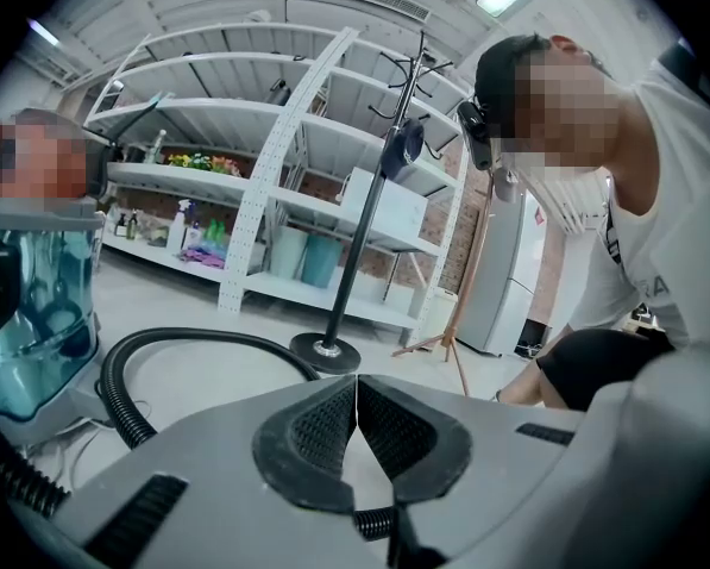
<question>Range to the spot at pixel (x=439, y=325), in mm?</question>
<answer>Looks like 1049 mm.</answer>
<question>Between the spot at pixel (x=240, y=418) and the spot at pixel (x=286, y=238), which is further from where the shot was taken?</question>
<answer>Farther: the spot at pixel (x=286, y=238)</answer>
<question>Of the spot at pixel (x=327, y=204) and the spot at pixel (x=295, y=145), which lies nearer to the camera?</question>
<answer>The spot at pixel (x=327, y=204) is nearer.</answer>
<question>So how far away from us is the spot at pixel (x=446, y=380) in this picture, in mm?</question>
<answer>Maybe 741 mm.</answer>
